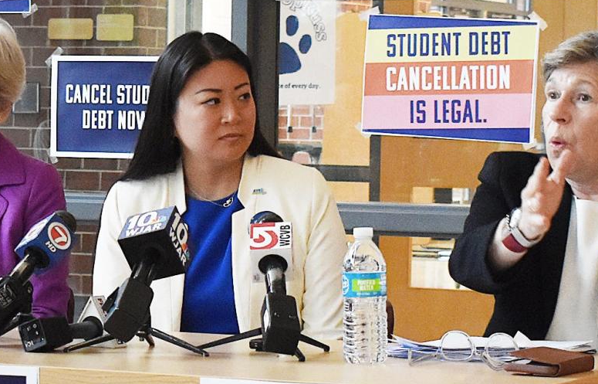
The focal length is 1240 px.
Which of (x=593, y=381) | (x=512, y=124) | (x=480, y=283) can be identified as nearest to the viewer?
(x=593, y=381)

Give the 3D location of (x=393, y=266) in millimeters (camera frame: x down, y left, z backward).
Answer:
(247, -313, -4113)

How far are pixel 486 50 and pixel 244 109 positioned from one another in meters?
1.22

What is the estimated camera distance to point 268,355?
2432 mm

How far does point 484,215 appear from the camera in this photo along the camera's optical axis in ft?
9.37

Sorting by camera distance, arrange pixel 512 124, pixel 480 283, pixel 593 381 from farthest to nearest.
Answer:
pixel 512 124 → pixel 480 283 → pixel 593 381

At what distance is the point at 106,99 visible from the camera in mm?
4359

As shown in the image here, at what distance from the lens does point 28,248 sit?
2501 mm

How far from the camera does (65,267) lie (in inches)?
119

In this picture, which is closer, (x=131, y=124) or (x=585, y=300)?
(x=585, y=300)

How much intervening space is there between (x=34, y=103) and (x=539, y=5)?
1.81 metres

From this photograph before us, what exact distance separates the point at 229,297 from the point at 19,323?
1.92 ft

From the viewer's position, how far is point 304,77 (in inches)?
165

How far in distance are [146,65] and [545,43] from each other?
1.37 metres

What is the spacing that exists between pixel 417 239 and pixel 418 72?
0.55 meters

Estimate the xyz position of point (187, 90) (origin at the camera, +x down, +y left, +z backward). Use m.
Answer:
(-0.25, 0.28, -3.04)

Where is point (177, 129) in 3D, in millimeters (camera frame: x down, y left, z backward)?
(-155, 300, -3059)

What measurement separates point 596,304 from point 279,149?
1.69 metres

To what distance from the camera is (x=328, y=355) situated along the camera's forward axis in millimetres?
2465

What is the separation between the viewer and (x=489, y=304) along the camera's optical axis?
4.01 metres

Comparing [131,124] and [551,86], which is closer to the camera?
[551,86]

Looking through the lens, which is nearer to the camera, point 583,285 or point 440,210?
point 583,285

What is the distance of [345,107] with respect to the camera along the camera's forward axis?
4.13 metres
